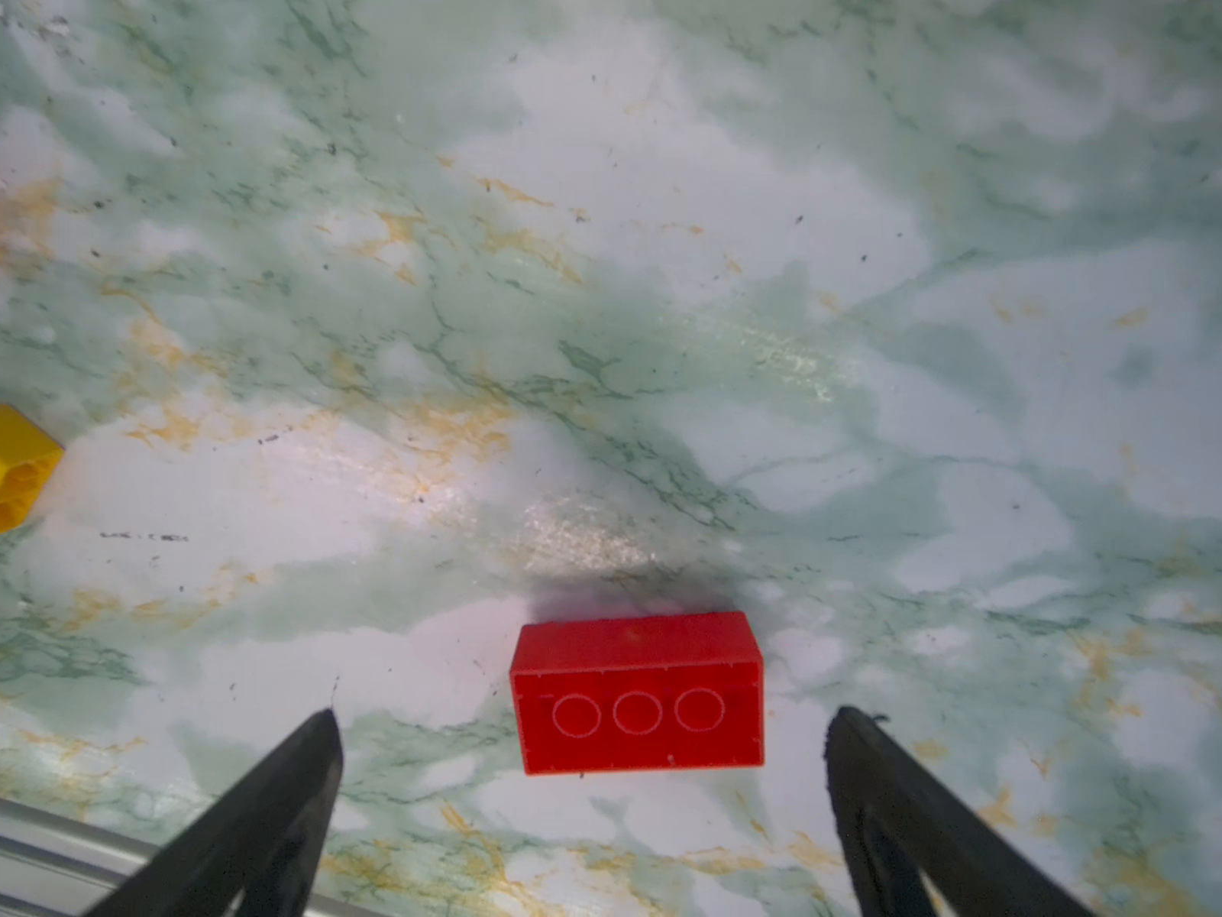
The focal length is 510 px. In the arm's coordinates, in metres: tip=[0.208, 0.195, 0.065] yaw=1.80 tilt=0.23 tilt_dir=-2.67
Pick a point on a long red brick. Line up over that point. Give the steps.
Long red brick: at (637, 691)
Spot straight below the gripper: (585, 580)
Offset right in the image ≈ 0.014 m
Offset up in the image ≈ -0.018 m
Image right, in the arm's axes = (cos(yaw), sin(yaw)) = (cos(1.80), sin(1.80)) = (-0.227, 0.974)
Image up, in the arm's axes = (-sin(yaw), cos(yaw)) = (-0.974, -0.227)
Move = offset right * image right + offset up * image up = 0.014 * (-0.227, 0.974) + (-0.018) * (-0.974, -0.227) = (0.014, 0.018) m
New position = tip + move = (0.208, 0.195) + (0.014, 0.018) = (0.222, 0.213) m
Length of the move = sqrt(0.014^2 + 0.018^2) = 0.023 m
Lined up to begin with (within 0.02 m)? 0.023 >= 0.02, so no
